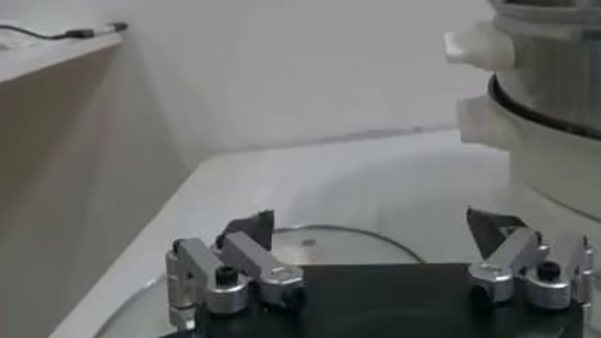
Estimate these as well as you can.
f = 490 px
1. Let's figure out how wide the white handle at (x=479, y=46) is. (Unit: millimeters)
45 mm
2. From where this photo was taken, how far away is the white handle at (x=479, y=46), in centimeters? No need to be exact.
32 cm
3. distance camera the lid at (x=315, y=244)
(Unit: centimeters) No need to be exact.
46 cm
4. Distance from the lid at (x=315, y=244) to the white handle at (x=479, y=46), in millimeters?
247 mm
